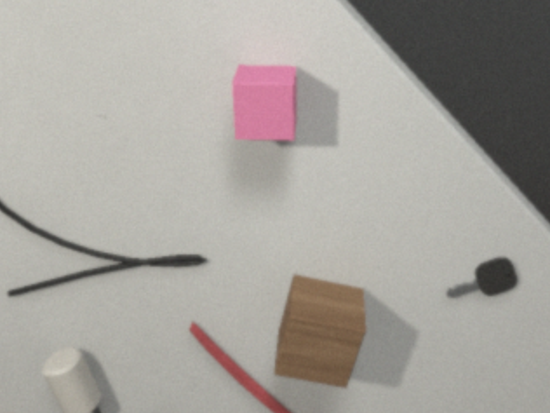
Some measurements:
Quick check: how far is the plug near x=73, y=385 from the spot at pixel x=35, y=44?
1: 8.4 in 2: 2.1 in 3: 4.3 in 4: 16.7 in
1

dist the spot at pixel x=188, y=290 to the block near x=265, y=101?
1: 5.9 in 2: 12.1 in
1

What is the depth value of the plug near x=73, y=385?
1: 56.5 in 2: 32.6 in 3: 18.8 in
3

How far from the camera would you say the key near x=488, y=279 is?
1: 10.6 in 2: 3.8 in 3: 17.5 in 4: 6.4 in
3

